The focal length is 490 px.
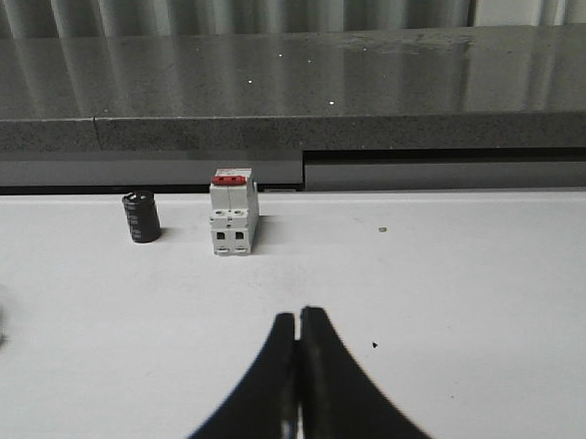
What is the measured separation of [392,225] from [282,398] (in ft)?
1.47

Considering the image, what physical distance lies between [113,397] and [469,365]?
0.792 ft

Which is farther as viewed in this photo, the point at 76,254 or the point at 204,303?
the point at 76,254

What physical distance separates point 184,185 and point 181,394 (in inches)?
12.46

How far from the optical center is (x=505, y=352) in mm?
350

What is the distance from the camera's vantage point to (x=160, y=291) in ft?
1.41

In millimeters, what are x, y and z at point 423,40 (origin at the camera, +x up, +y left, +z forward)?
(329, -240, 903)

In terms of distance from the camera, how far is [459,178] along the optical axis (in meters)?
0.57

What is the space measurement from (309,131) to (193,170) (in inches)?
5.89

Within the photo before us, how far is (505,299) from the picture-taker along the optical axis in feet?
1.32

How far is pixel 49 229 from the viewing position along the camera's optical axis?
21.23 inches

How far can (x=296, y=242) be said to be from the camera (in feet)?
1.61

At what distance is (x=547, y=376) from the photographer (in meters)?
0.33

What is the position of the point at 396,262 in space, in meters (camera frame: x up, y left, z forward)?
(-0.040, -0.096, 0.454)

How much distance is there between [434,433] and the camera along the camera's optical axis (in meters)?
0.29

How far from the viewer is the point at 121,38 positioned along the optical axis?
1.01 meters

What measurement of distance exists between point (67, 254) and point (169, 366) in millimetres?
210

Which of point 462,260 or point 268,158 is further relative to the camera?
point 268,158

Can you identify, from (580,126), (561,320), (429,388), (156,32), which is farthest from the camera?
(156,32)

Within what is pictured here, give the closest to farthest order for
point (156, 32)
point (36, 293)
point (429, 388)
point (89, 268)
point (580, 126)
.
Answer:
point (429, 388) < point (36, 293) < point (89, 268) < point (580, 126) < point (156, 32)

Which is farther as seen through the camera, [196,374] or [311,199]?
[311,199]

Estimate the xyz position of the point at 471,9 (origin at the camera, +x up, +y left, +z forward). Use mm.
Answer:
(433, -368, 1013)

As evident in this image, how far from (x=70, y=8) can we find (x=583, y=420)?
3.631ft
